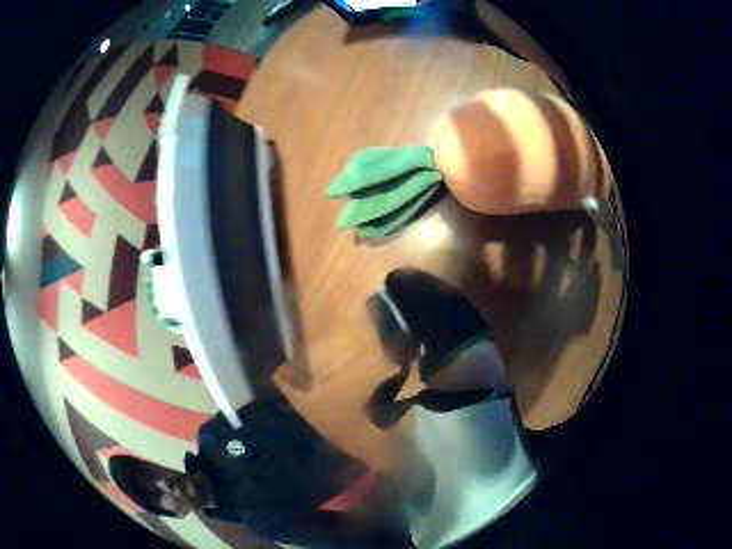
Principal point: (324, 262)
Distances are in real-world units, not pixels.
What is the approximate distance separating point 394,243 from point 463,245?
0.050 meters

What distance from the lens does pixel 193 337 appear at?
98 millimetres

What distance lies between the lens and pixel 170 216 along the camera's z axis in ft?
0.289

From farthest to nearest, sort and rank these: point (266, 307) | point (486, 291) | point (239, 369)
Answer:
point (266, 307), point (239, 369), point (486, 291)

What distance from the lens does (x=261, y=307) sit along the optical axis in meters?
0.174

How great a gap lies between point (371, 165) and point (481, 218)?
8.4 centimetres

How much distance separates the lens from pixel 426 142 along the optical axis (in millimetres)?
97

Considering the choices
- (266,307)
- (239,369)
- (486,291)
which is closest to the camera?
(486,291)

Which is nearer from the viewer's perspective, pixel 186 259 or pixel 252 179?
pixel 186 259

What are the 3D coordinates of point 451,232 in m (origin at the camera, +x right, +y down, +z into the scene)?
(0.087, -0.021, 0.104)

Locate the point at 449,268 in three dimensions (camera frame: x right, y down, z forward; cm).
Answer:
(8.7, 0.5, 10.8)

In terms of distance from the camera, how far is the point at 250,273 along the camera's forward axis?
0.164 meters

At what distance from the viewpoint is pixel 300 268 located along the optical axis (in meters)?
0.196

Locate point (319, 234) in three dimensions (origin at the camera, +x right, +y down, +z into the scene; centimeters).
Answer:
(-0.5, -2.8, 17.3)

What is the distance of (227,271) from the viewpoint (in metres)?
0.136

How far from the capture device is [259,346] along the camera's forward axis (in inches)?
6.45

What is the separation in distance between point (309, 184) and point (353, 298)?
12.0cm

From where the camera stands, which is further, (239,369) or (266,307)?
(266,307)

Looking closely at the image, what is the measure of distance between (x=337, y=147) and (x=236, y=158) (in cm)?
9.9

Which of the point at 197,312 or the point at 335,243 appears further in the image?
the point at 335,243

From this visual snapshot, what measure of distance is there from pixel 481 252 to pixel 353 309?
0.377 feet

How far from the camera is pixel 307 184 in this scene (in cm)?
17.1
